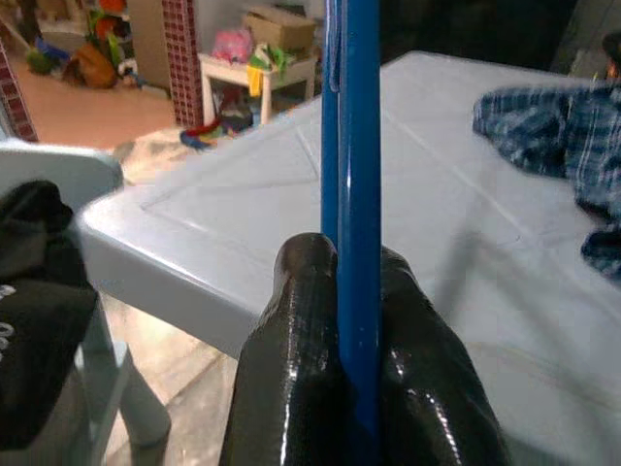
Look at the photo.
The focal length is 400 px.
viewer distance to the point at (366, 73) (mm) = 70
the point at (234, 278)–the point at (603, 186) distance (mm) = 263
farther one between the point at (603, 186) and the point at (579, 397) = point at (603, 186)
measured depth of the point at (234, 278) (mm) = 188
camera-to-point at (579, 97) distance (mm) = 335
